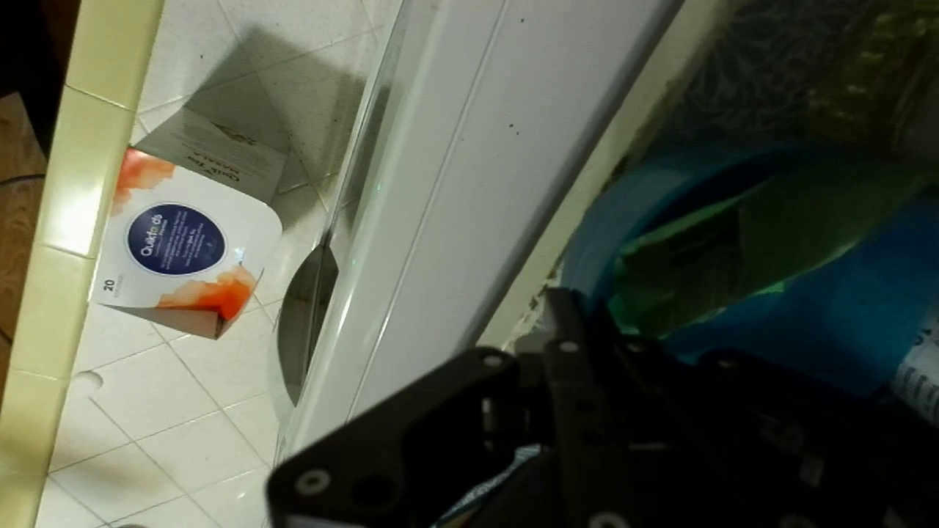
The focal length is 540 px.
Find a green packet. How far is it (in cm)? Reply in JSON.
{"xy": [719, 257], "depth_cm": 15.2}
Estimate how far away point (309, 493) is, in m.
0.08
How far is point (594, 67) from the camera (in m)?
0.26
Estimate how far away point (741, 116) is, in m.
0.18
